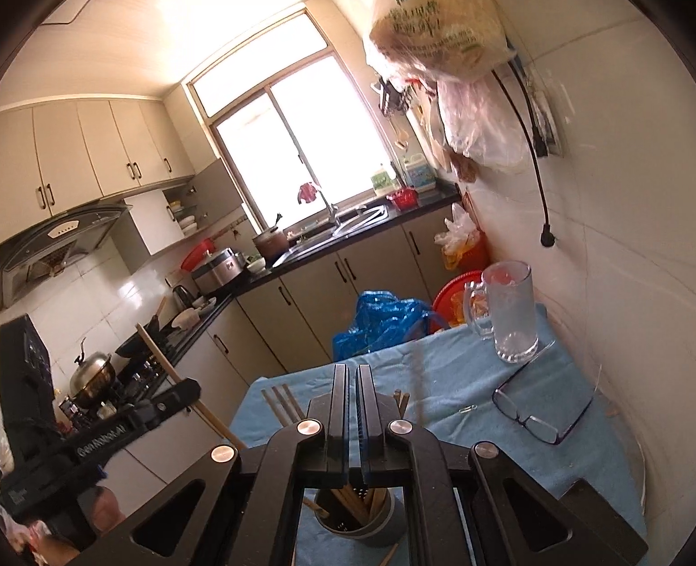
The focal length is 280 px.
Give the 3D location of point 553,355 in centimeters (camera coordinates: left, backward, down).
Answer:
(-33.6, -34.4, 11.1)

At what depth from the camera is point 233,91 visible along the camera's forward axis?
1.647 metres

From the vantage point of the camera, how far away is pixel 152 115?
1.441m

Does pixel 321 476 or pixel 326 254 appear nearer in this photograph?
pixel 321 476

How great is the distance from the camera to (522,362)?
369 mm

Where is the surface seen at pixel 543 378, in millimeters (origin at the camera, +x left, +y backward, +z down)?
(-298, -321, 140)

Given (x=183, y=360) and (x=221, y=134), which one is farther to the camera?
(x=221, y=134)

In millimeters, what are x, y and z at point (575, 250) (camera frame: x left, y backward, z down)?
(-455, -409, -74)

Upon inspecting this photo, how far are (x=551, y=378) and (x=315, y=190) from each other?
161.4 centimetres

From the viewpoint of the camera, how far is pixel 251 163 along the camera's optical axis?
189.7cm

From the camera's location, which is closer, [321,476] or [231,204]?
[321,476]

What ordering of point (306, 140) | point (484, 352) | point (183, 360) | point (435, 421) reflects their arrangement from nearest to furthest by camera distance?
point (435, 421) < point (484, 352) < point (183, 360) < point (306, 140)

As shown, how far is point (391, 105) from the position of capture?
137.7 centimetres

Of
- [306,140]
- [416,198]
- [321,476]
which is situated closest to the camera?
[321,476]

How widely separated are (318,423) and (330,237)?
1.552m

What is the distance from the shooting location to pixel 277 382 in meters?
0.633

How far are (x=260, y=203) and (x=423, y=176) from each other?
1.224 metres

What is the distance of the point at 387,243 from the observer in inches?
54.93

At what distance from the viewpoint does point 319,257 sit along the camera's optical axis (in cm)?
146.8

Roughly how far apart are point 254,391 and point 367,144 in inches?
67.54

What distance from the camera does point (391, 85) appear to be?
1.023 metres

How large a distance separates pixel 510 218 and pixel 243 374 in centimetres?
150.4

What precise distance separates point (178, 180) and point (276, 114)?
877 mm
